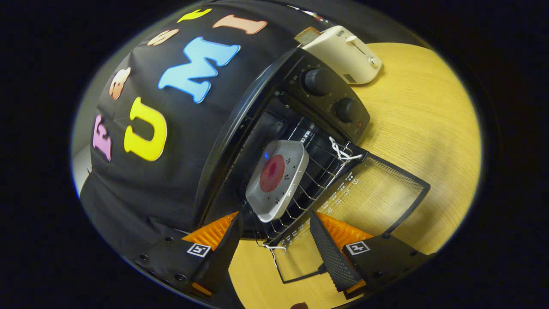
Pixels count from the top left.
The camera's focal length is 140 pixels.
(1) Is the separation between pixel (378, 155) and the camera under 30 centimetres? Return a boolean.
Solution: true
(2) Is the separation between pixel (341, 117) and the camera under 6.3 centimetres? Return a boolean.
Solution: false
(3) Is the separation between pixel (375, 111) and the camera under 10 centimetres? Return a boolean.
Solution: false
(4) Is the separation between pixel (232, 129) and the camera under 20 centimetres? Return a boolean.
Solution: true
